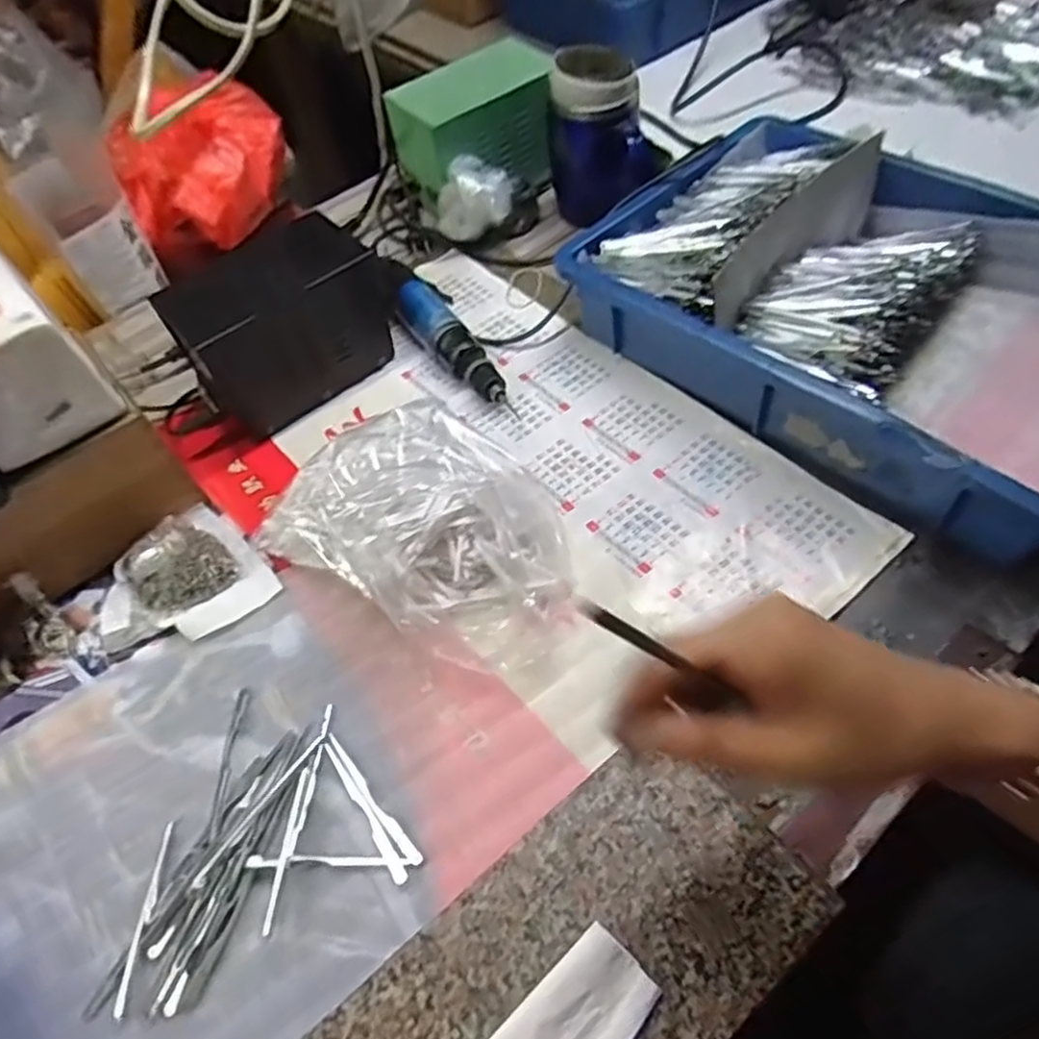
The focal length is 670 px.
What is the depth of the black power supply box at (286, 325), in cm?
56.7
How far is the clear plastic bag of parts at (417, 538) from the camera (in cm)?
45.9
